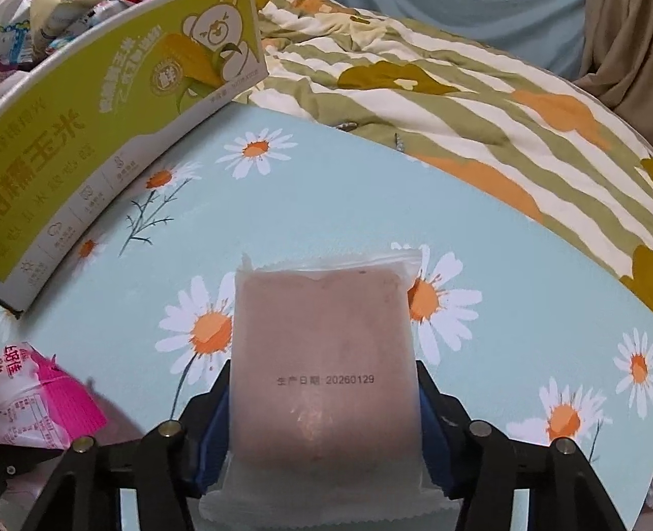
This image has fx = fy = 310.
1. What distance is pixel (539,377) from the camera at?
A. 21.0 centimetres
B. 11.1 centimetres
B
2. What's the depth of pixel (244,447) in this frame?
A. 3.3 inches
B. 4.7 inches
A
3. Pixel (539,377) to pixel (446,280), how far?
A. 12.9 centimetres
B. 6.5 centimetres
B
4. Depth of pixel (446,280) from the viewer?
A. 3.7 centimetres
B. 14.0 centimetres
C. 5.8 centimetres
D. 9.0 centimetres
B
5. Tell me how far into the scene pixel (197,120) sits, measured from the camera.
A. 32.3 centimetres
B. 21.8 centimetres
B
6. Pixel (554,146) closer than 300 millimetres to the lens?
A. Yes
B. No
B
